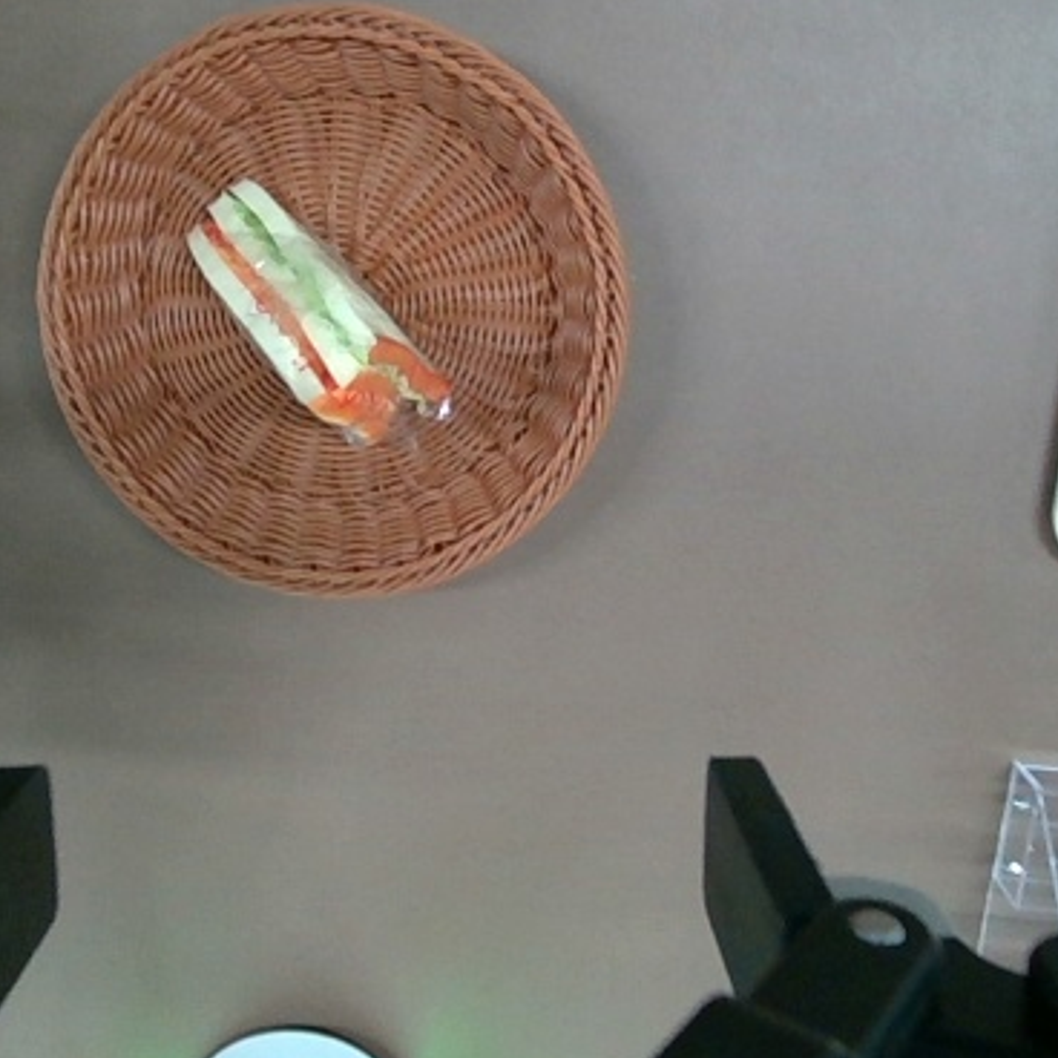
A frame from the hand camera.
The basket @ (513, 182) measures 293 millimetres across.
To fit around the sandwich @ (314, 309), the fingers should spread 56 millimetres.
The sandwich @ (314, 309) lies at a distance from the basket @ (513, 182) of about 134 millimetres.
